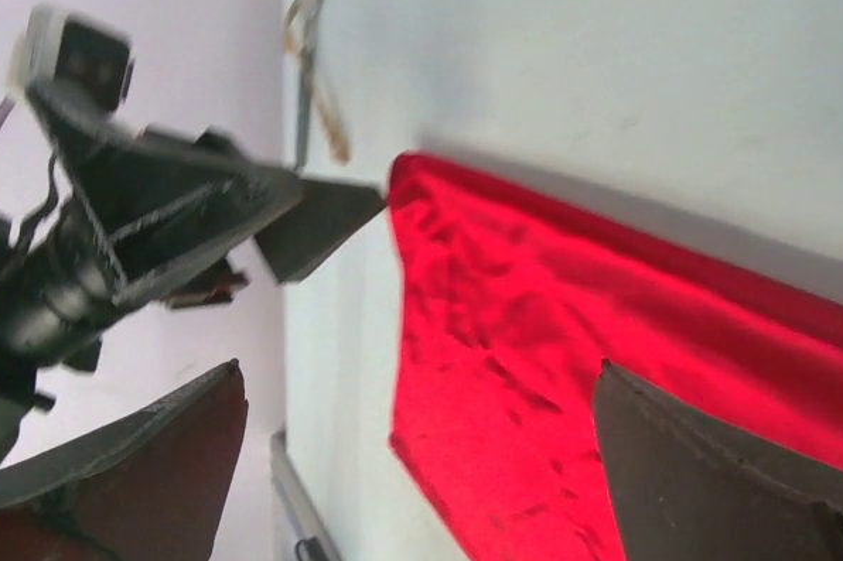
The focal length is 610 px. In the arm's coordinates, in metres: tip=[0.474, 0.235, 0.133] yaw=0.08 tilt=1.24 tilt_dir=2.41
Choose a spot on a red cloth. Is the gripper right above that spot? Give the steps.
Red cloth: at (546, 291)
Where the gripper would land: (727, 332)
Error right in the image ≈ -0.098 m
Error up in the image ≈ 0.003 m
Image right, in the arm's axes = (cos(yaw), sin(yaw)) = (cos(0.08), sin(0.08)) = (0.997, 0.080)
Image up, in the arm's axes = (-sin(yaw), cos(yaw)) = (-0.080, 0.997)
Move = error right * image right + error up * image up = -0.098 * (0.997, 0.080) + 0.003 * (-0.080, 0.997) = (-0.098, -0.005) m
Goal = tip + move = (0.474, 0.235) + (-0.098, -0.005) = (0.376, 0.230) m
Length of the move = sqrt((-0.098)^2 + (-0.005)^2) = 0.098 m
Lined up (within 0.02 m)? 0.098 >= 0.02, so no
